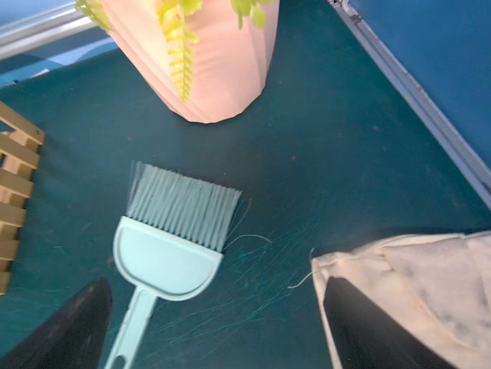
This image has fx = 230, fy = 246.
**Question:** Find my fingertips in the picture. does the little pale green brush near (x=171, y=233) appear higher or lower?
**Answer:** higher

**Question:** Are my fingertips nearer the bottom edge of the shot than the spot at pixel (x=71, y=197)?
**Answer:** yes

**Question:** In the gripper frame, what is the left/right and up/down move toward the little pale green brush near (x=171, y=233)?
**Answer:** left: 4.9 centimetres and down: 9.0 centimetres

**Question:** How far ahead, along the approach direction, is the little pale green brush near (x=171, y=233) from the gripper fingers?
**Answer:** roughly 13.1 centimetres

